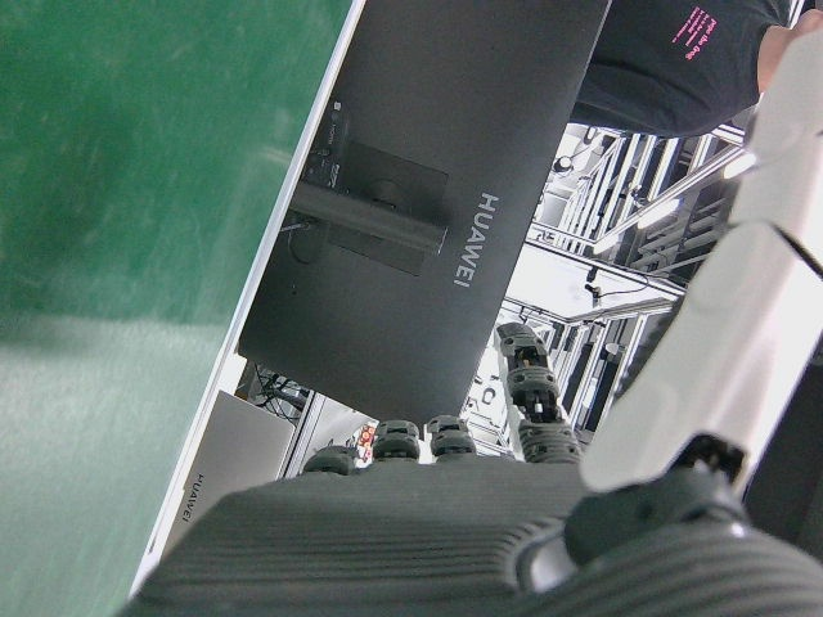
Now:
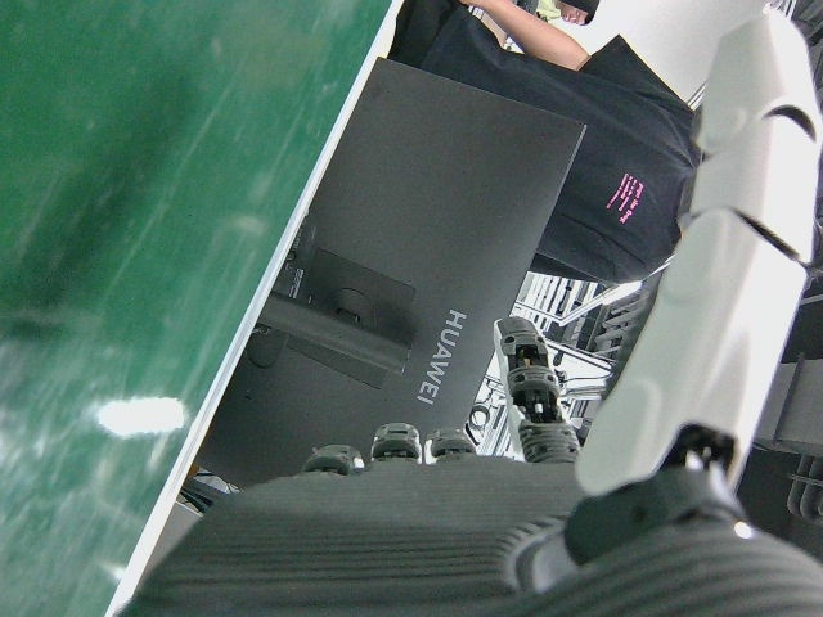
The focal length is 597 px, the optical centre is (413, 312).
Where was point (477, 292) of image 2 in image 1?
[509, 173]
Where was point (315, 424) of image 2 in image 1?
[359, 314]
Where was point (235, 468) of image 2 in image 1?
[289, 364]
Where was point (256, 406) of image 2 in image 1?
[302, 301]
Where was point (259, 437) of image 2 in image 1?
[306, 330]
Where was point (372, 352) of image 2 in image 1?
[409, 235]
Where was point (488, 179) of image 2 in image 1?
[515, 57]
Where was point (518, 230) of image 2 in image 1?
[547, 107]
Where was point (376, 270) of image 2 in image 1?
[408, 159]
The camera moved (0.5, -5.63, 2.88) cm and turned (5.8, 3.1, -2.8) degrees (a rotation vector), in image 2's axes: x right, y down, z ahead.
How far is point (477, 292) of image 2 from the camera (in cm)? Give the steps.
Match in image 1: (509, 173)
Lens distortion: small
Corrected for the turn = (509, 173) rotated by (-5.8, -3.1, 2.8) degrees = (480, 240)
Parallax in y = 240 - 292 = -52 px
Pixels from centre = 240 - 312 = -72 px
Depth = (focal length * move down - pixels from centre * move ahead) / parallax = (597 * (-5.63) - (-72) * 2.88) / (-52) = (-3361.11 - (-207.36)) / (-52) = -3153.75 / (-52) = 60.6 cm
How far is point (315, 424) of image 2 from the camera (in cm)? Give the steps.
Match in image 1: (359, 314)
Lens distortion: small
Corrected for the turn = (359, 314) rotated by (-5.8, -3.1, 2.8) degrees = (324, 371)
Parallax in y = 371 - 424 = -53 px
Pixels from centre = 371 - 312 = 59 px
Depth = (focal length * move down - pixels from centre * move ahead) / parallax = (597 * (-5.63) - 59 * 2.88) / (-53) = (-3361.11 - 169.92) / (-53) = -3531.03 / (-53) = 66.6 cm
